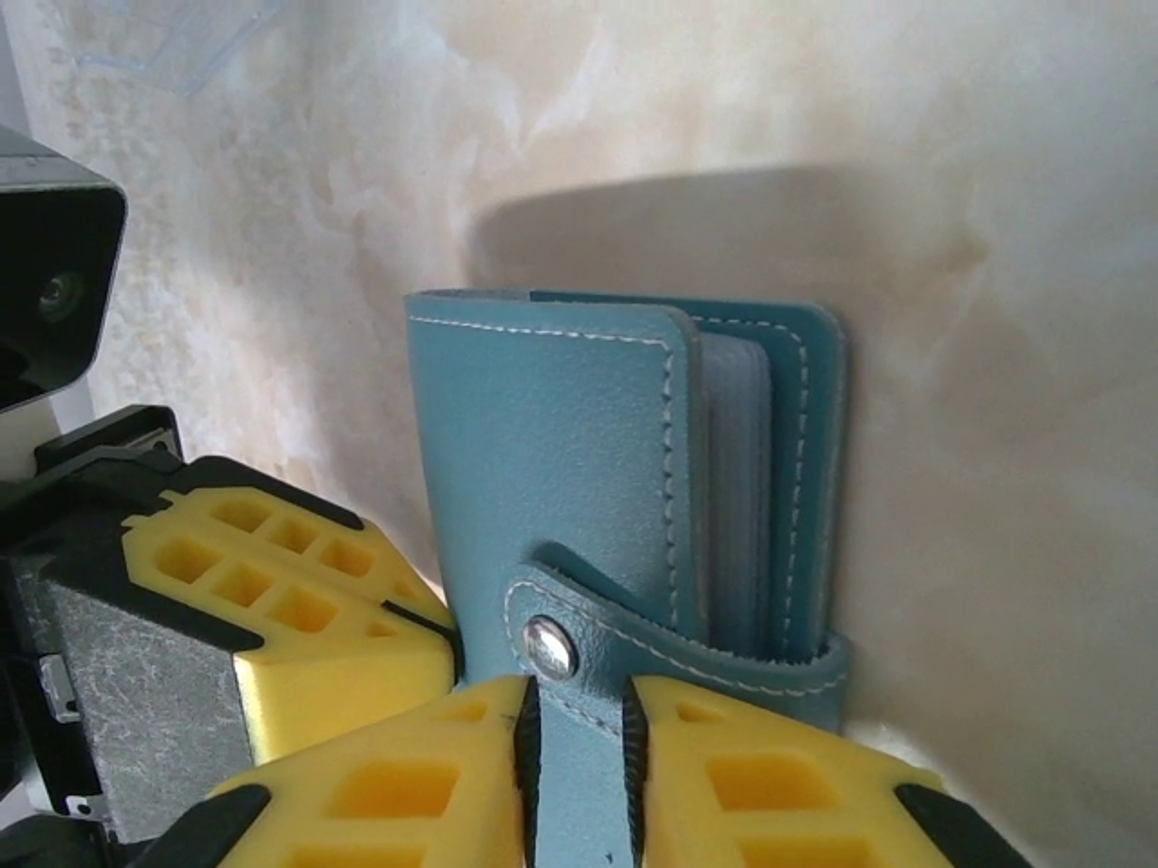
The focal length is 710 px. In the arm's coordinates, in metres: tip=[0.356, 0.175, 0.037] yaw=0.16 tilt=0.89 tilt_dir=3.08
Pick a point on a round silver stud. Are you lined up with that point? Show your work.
Round silver stud: at (549, 646)
Where the gripper would land, going straight down: (609, 697)
Gap right in the image ≈ -0.011 m
Gap up in the image ≈ 0.003 m
Image right, in the arm's axes = (cos(yaw), sin(yaw)) = (cos(0.16), sin(0.16)) = (0.987, 0.159)
Image up, in the arm's axes = (-sin(yaw), cos(yaw)) = (-0.159, 0.987)
Move = gap right · image right + gap up · image up = -0.011 · (0.987, 0.159) + 0.003 · (-0.159, 0.987) = (-0.011, 0.001) m
Goal = tip + move = (0.356, 0.175) + (-0.011, 0.001) = (0.345, 0.176) m
Distance to move = √((-0.011)² + 0.001²) = 0.011 m
Lined up (within 0.02 m)? 0.011 < 0.02, so yes
